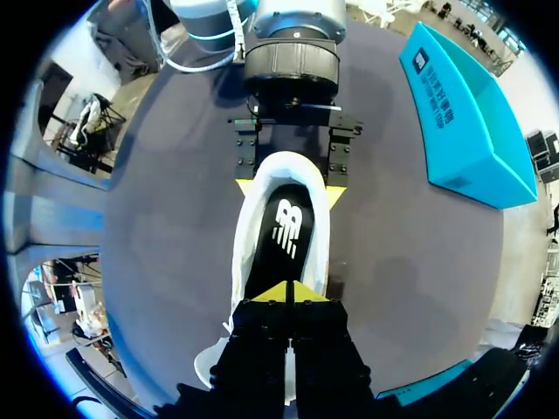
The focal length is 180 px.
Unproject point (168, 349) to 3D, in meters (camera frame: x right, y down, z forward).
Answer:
(-0.231, 0.253, 0.214)

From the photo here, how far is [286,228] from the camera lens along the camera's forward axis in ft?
0.644

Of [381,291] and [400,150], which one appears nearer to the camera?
[381,291]

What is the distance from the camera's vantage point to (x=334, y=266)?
0.231 meters

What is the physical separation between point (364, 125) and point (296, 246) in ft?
0.720

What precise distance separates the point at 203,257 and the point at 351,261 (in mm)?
204

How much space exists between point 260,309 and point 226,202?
19.9cm

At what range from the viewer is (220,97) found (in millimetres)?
267

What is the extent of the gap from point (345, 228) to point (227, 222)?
15.9cm

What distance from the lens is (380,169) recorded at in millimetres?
245

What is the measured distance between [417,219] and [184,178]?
1.207ft

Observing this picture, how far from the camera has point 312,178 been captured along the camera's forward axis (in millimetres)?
138

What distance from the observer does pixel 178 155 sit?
255 mm

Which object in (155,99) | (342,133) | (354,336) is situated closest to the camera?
(342,133)

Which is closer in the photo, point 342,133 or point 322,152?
point 342,133

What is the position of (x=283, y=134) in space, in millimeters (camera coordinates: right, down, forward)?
(-12, -118, 254)

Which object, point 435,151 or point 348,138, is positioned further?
point 435,151

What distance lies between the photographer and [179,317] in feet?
0.733

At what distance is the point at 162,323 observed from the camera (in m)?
0.221

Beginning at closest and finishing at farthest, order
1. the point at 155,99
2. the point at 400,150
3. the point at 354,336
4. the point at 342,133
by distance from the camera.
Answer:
the point at 342,133, the point at 354,336, the point at 400,150, the point at 155,99

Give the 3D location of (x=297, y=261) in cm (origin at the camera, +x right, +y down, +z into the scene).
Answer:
(0.6, 5.0, 19.1)

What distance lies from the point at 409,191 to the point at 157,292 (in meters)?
0.440

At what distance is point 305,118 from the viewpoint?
0.159m
